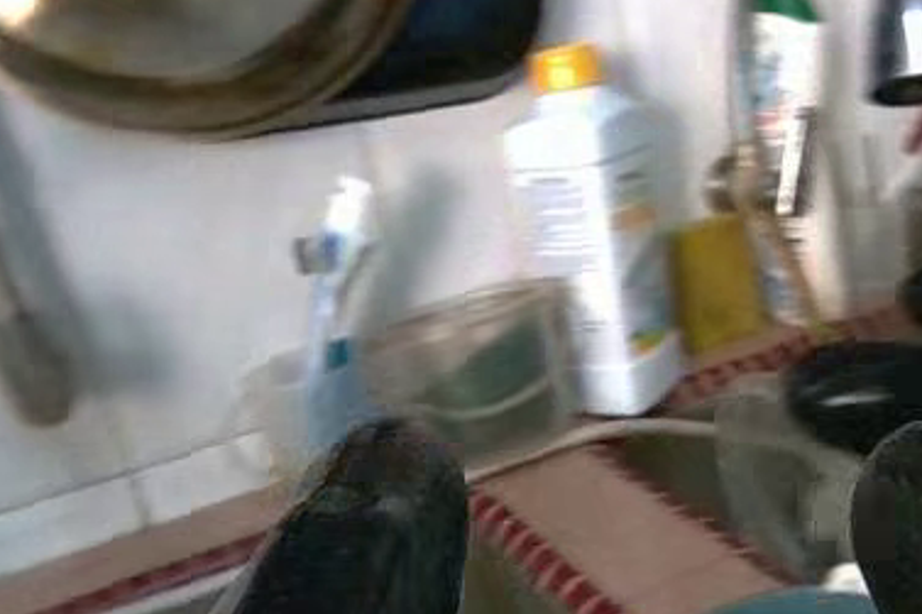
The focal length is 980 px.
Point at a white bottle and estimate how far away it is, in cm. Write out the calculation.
Pixel: (585, 152)
Opposite edges: (568, 48), (614, 414)
Size in the image = √((614 − 568)² + (414 − 48)²) = 369 px
Real size ≈ 22.3 cm
Depth = focal length × real size / size in the image = 980 × 22.3 / 369 = 59.2 cm
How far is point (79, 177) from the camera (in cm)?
53.3
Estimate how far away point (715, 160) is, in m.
0.721
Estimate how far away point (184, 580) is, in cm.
53.3
